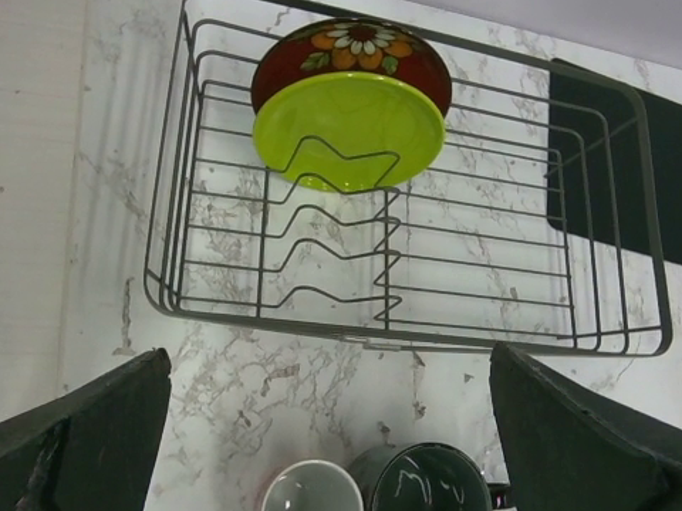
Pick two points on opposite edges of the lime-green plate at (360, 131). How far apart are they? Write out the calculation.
Actual size ~ 14.5 cm
Edge pixels: (253, 132), (444, 132)
Size in pixels = 444 - 253 = 191 px
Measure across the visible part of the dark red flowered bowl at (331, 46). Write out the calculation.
Actual size ~ 13.7 cm
Edge pixels: (259, 64), (445, 67)
Size in pixels = sqrt((445 - 259)**2 + (67 - 64)**2) = 186 px
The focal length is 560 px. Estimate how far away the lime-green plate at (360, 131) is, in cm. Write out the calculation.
Distance = focal length * actual size / size in pixels = 560 * 14.5 / 191 = 42.5 cm
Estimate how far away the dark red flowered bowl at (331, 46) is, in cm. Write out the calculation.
Distance = focal length * actual size / size in pixels = 560 * 13.7 / 186 = 41.2 cm
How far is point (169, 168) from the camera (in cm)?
47.3
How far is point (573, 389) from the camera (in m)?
0.11
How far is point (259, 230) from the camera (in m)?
0.48
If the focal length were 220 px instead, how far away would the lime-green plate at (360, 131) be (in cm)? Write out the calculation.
Distance = focal length * actual size / size in pixels = 220 * 14.5 / 191 = 16.7 cm
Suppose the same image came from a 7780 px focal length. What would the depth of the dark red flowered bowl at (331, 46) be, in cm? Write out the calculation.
Distance = focal length * actual size / size in pixels = 7780 * 13.7 / 186 = 573.0 cm
